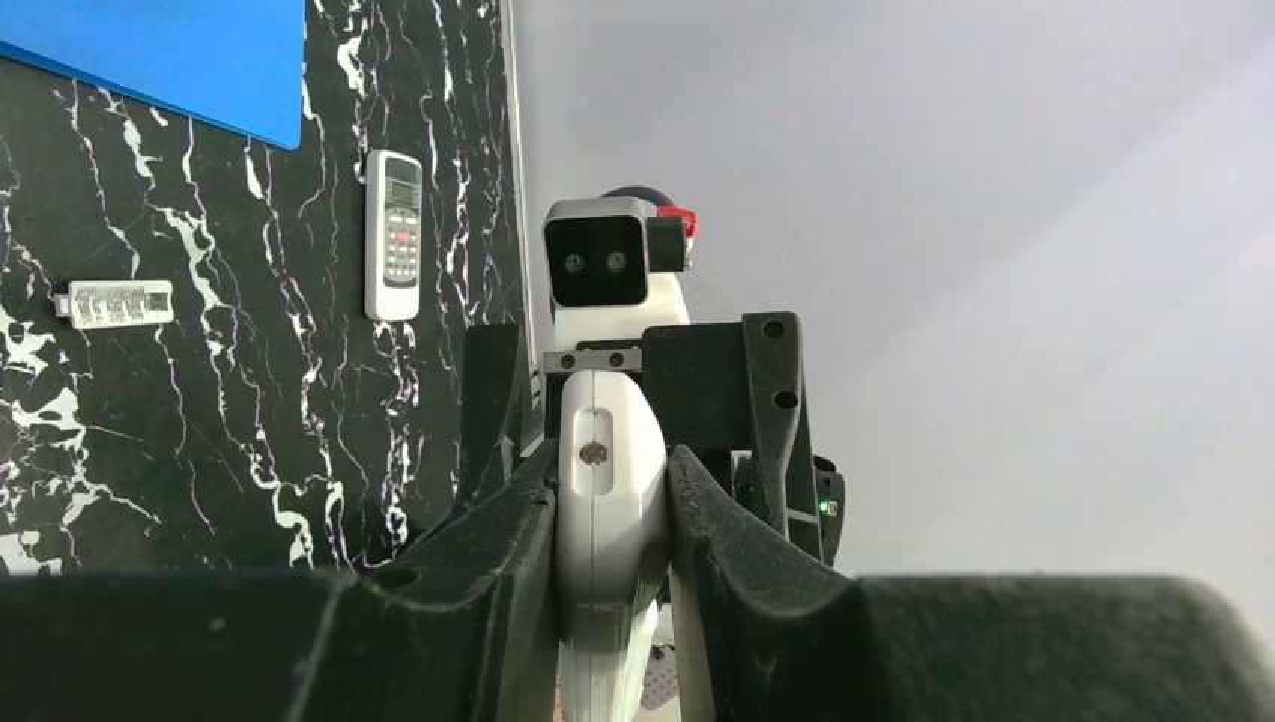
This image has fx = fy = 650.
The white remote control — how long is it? 134mm
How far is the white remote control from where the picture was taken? 517mm
